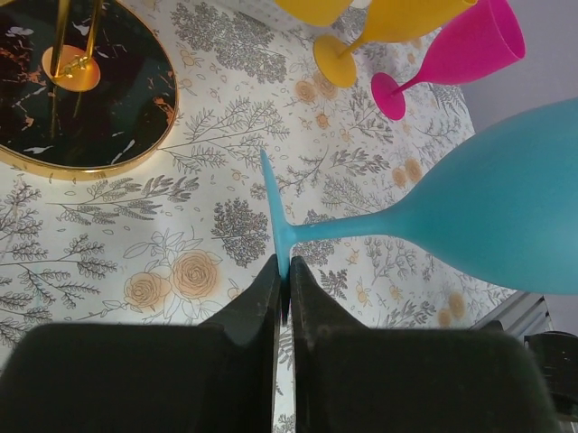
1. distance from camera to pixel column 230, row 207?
32.1 centimetres.
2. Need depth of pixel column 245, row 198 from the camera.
33.2 centimetres.
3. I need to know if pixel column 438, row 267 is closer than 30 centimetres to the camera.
No.
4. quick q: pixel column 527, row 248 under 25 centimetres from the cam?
Yes.
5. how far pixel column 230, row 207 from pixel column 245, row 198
1.9 centimetres.
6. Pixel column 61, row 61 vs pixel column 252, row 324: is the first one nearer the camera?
No.
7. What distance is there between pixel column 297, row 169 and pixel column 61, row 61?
22.3 centimetres.
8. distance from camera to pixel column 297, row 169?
37.9 centimetres.
